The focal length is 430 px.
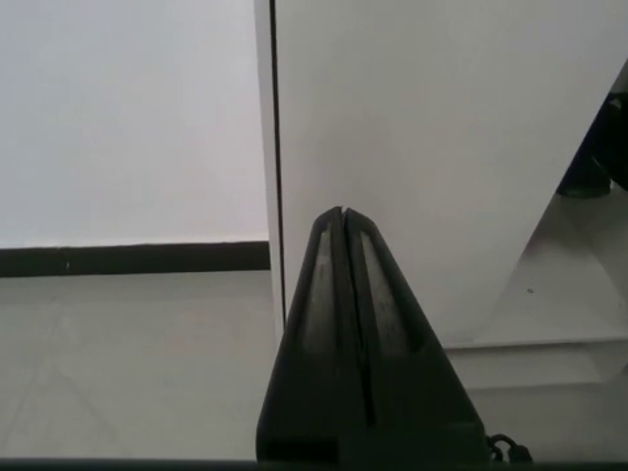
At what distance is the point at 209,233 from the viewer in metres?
0.825

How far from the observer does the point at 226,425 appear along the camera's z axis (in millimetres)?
680

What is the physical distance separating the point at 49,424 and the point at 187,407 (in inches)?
8.63

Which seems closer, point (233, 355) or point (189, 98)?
point (189, 98)

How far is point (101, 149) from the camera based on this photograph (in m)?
0.686

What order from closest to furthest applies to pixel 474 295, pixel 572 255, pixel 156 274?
pixel 474 295, pixel 572 255, pixel 156 274

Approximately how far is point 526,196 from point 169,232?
2.058 ft

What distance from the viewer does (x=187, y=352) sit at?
0.764 m

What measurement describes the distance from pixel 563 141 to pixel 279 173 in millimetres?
249

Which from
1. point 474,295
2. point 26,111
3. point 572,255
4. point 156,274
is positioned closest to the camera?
point 474,295

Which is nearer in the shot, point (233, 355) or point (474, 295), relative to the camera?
point (474, 295)

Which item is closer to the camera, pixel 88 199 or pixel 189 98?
pixel 189 98

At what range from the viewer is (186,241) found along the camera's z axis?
833 millimetres

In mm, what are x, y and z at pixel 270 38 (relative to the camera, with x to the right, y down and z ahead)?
(-29, -129, 281)

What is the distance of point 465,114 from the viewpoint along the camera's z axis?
0.345m

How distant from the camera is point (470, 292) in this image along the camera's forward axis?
1.701 ft

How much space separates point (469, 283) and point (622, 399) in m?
0.474

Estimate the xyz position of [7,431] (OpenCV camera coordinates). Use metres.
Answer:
(-0.488, 0.311, 0.662)

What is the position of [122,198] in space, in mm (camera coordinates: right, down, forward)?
(-342, -66, 756)

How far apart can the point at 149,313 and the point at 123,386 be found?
146 millimetres

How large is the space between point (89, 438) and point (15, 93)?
1.759 ft

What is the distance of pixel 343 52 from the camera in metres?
0.299

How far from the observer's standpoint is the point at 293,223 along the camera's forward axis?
0.405 metres
